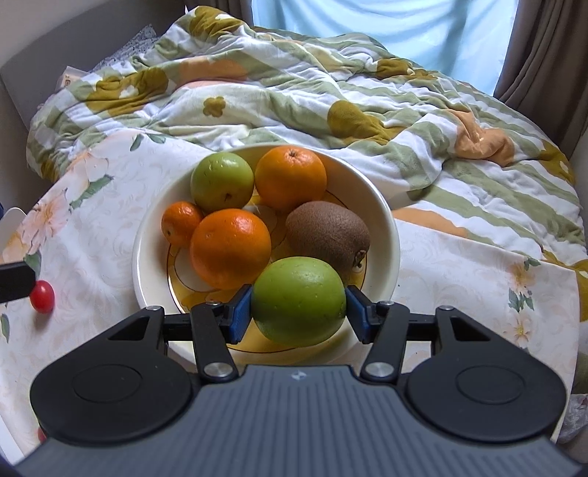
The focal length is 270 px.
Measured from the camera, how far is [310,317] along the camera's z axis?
112 mm

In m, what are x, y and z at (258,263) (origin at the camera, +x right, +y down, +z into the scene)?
(-0.025, 0.024, 0.171)

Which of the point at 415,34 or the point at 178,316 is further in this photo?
the point at 415,34

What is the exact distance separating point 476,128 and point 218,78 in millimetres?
748

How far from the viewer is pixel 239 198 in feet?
0.667

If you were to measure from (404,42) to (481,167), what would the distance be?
83.6 centimetres

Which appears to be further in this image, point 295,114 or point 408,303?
point 295,114

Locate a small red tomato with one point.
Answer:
[42,296]

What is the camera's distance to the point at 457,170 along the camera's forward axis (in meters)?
0.544

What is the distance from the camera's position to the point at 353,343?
0.131m

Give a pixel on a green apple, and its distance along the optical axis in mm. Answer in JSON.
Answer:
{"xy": [222, 182], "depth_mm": 196}

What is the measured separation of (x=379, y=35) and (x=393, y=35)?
0.066m

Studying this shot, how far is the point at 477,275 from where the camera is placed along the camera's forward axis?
20.1 centimetres

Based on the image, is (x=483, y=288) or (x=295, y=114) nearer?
(x=483, y=288)

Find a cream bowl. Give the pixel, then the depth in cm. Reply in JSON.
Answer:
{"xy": [390, 235], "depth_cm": 18.3}

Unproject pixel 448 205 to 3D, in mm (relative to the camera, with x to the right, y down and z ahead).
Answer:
(291, -39, 471)

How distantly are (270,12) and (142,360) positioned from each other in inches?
63.71

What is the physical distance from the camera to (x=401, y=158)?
1.459 ft

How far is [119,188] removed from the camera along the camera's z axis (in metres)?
0.262

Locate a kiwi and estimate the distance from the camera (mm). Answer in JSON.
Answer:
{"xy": [327, 233], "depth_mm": 175}

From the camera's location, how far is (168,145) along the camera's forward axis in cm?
30.8

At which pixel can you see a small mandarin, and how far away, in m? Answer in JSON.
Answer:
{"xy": [180, 224], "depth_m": 0.189}
